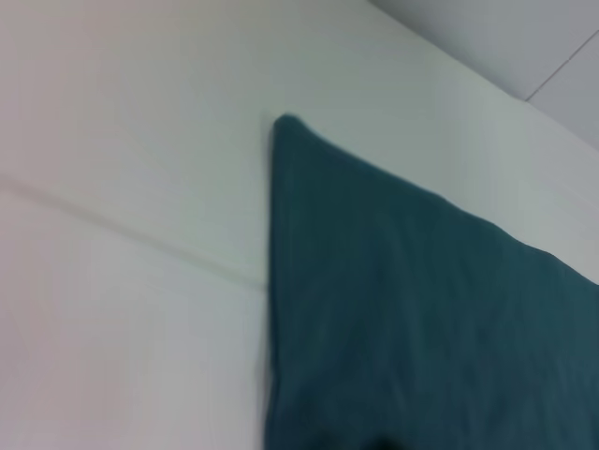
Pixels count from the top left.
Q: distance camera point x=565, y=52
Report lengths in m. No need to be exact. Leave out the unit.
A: 0.82
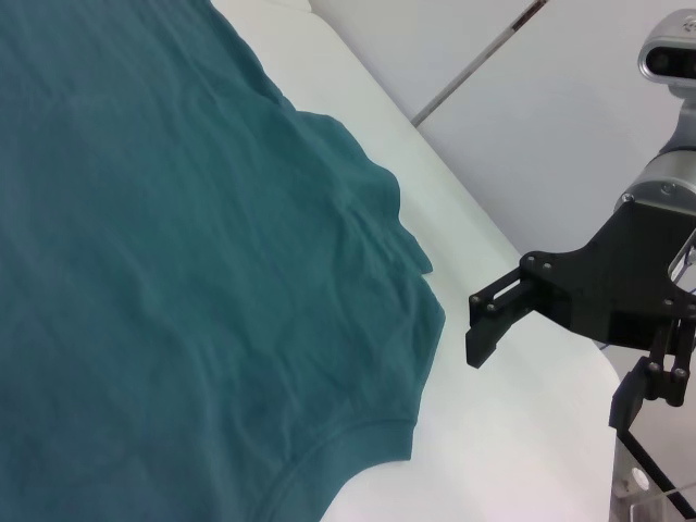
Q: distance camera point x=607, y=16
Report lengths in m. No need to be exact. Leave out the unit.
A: 0.72
